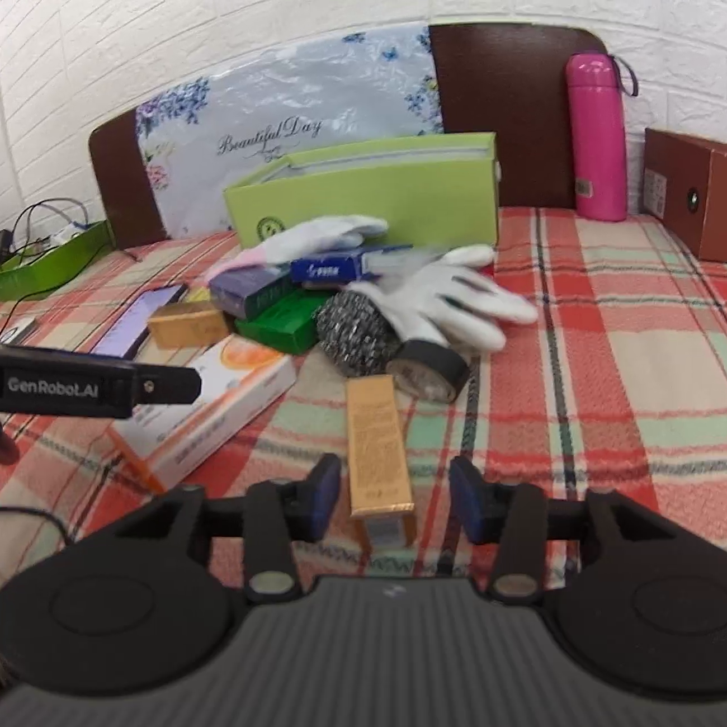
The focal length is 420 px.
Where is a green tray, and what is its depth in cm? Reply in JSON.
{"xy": [61, 271], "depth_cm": 56.6}
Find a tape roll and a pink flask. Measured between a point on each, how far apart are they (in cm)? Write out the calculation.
Tape roll: pixel (424, 369), depth ≈ 22.5 cm
Pink flask: pixel (592, 74), depth ≈ 32.5 cm
Offset in the image plane ≈ 36.7 cm
Depth offset = 32.5 - 22.5 = 10.0 cm
Distance = √(offset in the image plane² + depth offset²) = √(36.7² + 10.0²) = 38.0 cm
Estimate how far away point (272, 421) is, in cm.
23.5
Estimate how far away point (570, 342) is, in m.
0.26
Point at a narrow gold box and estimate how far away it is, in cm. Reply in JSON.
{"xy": [175, 324], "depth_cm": 30.5}
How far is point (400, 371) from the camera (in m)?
0.24
